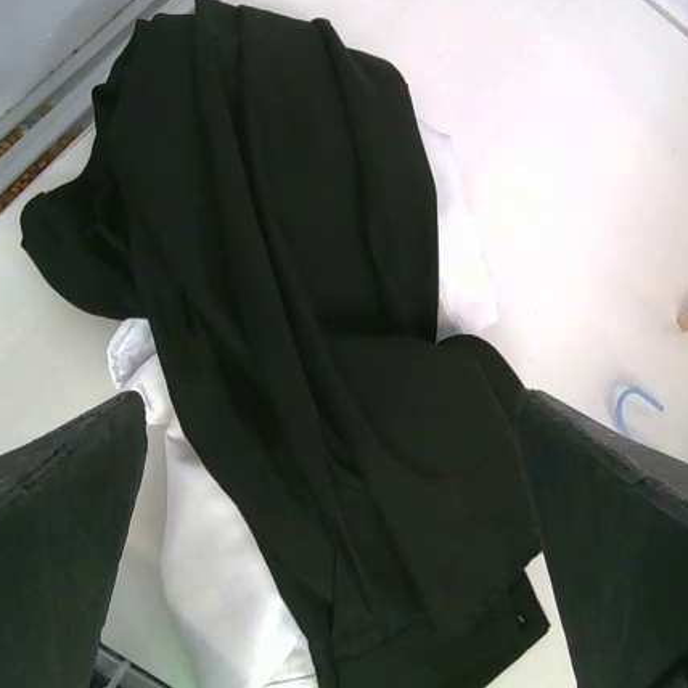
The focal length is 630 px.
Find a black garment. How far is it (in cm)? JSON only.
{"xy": [249, 211], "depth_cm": 32.2}
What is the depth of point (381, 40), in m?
0.496
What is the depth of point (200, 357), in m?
0.308
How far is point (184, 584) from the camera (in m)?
0.315
